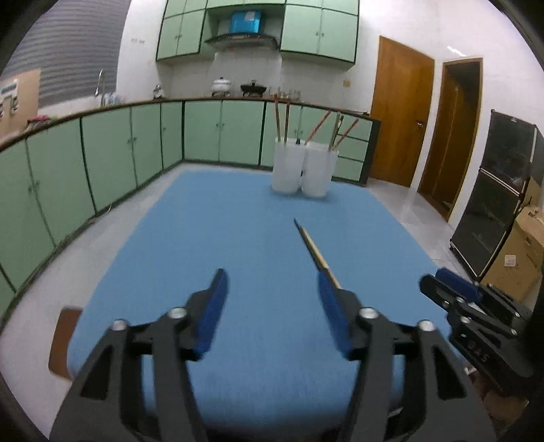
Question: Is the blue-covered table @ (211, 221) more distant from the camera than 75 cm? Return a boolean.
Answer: False

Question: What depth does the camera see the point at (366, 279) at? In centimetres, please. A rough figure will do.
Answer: About 28 cm.

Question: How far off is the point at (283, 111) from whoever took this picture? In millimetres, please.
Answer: About 1841 mm.

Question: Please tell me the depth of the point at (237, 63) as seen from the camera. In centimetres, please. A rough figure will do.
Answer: About 202 cm.

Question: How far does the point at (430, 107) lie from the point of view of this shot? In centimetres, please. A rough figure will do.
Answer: About 189 cm.

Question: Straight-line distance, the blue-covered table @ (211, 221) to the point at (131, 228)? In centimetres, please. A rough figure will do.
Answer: About 107 cm.

